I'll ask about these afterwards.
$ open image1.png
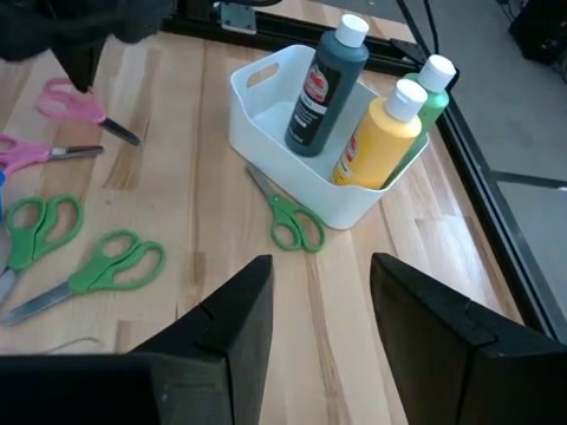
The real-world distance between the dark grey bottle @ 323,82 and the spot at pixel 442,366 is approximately 34.3 centimeters.
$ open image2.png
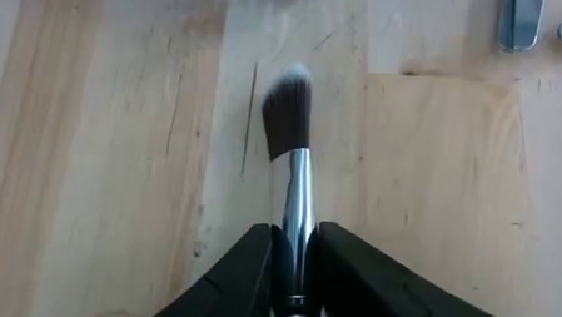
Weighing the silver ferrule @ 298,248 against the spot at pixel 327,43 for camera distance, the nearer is the silver ferrule @ 298,248.
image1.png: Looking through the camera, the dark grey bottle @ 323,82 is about 37.7 centimeters away.
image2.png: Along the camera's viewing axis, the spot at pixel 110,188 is 10.6 centimeters out.
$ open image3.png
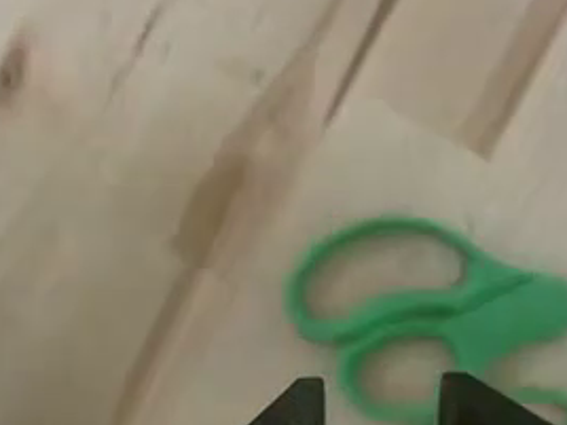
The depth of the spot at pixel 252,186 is 19.2 centimeters.
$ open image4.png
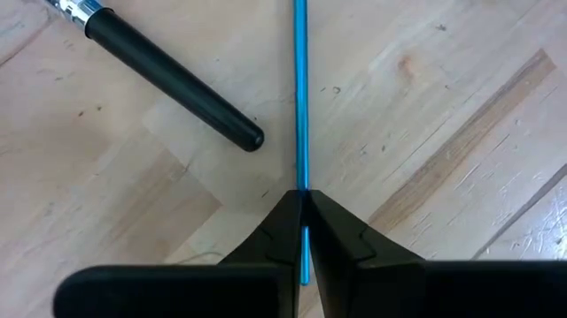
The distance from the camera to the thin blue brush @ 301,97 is 10.4 centimeters.
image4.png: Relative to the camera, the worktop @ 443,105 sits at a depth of 11.2 centimeters.
